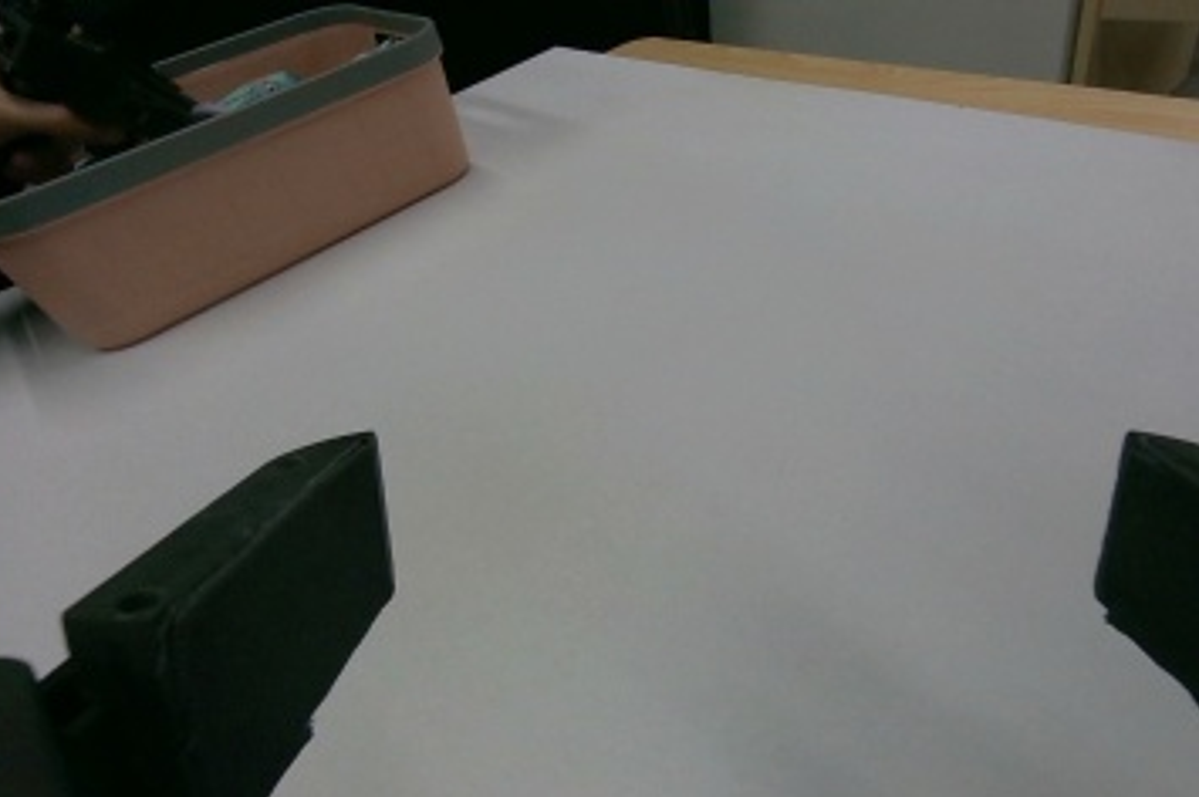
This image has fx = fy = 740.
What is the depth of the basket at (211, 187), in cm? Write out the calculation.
Real size: about 24.4 cm
Edge pixels: (4, 275), (439, 57)
Size in pixels = sqrt((439 - 4)^2 + (275 - 57)^2) = 487 px
Distance = focal length * real size / size in pixels = 740 * 24.4 / 487 = 37.1 cm
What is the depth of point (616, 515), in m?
0.238
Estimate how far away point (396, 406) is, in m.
0.305
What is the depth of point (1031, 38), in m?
1.322
